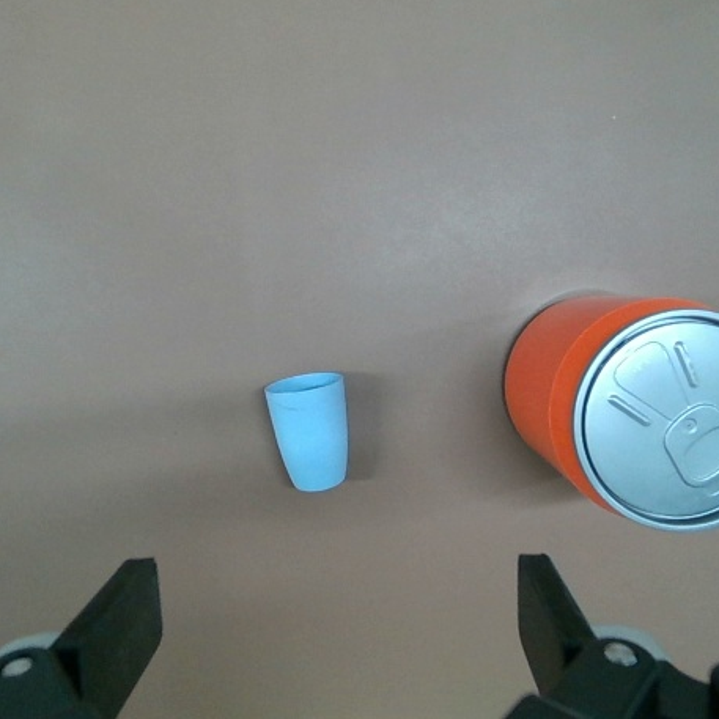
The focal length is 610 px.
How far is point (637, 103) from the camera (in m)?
0.618
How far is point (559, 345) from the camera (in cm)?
50.7
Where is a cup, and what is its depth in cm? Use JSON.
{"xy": [307, 411], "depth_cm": 58.3}
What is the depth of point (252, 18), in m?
0.611
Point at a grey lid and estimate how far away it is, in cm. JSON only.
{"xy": [685, 405], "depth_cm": 44.5}
